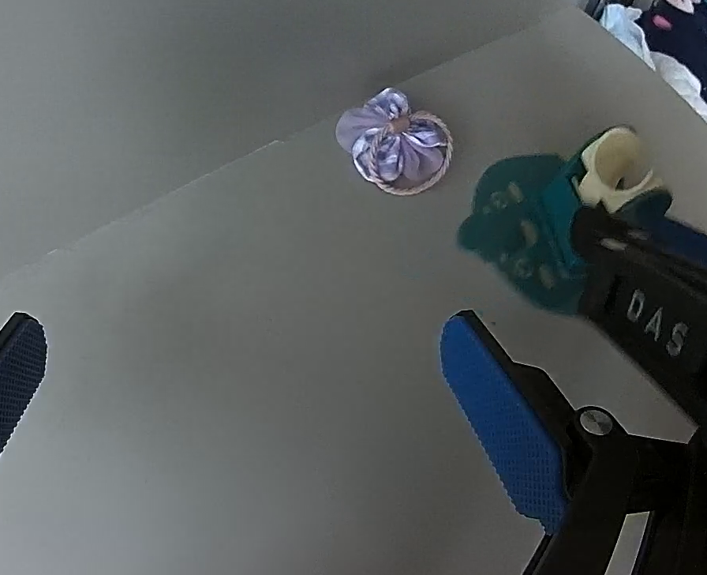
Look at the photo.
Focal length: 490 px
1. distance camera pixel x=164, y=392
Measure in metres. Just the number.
0.129
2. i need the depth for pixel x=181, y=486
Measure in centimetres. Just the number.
11.9
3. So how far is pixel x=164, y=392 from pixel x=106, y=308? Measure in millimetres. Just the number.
31
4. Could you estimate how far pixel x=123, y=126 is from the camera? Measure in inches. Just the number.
4.6
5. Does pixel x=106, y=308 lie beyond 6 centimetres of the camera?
Yes.
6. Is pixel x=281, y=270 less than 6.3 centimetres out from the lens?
No.
